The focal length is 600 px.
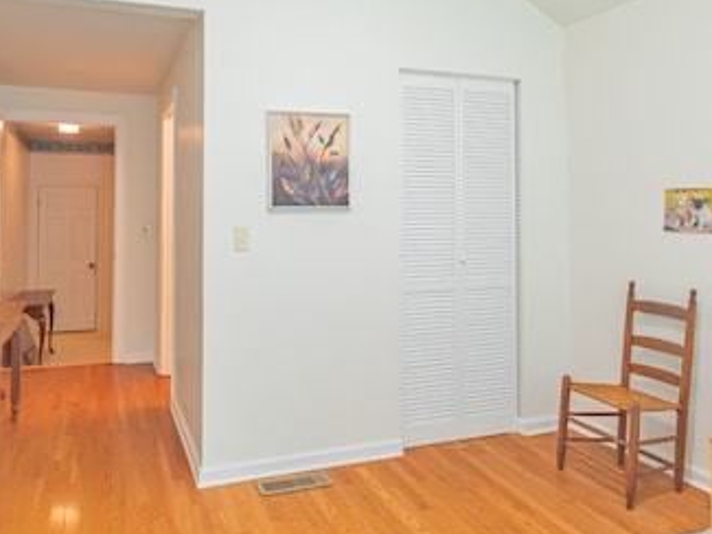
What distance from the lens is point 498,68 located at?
131 inches

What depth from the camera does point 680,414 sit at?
2849 millimetres

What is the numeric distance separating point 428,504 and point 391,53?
216 cm

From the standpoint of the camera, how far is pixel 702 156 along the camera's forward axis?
2799 mm

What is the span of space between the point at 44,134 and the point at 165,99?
2.90 m

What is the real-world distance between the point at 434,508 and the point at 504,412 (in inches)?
41.1

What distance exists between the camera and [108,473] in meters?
2.97

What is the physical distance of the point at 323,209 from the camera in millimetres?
2961

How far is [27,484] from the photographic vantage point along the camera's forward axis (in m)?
2.82

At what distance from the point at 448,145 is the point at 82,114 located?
10.3ft

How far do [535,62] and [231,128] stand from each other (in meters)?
1.86

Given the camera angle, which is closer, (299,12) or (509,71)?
(299,12)

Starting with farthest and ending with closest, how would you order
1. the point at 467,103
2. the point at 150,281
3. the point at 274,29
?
the point at 150,281 > the point at 467,103 > the point at 274,29

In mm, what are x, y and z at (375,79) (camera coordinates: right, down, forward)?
(97, -978, 3019)

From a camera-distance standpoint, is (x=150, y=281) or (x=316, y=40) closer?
(x=316, y=40)

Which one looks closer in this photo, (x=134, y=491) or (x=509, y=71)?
(x=134, y=491)

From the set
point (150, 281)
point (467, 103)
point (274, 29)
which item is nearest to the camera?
point (274, 29)

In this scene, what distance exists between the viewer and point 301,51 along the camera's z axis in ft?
9.37

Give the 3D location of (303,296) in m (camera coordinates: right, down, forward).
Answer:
(-0.26, 0.13, 2.97)

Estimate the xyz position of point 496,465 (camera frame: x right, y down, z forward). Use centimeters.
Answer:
(69, 97, 318)

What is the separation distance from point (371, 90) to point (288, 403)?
1619 millimetres

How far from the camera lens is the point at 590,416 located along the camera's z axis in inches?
134

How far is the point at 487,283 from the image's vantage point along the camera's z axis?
11.4 feet
